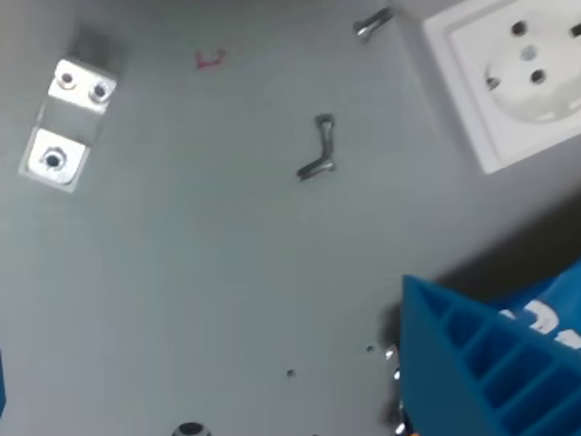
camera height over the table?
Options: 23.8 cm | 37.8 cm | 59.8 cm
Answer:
37.8 cm
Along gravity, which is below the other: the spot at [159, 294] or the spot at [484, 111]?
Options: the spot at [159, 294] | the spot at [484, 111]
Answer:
the spot at [159, 294]
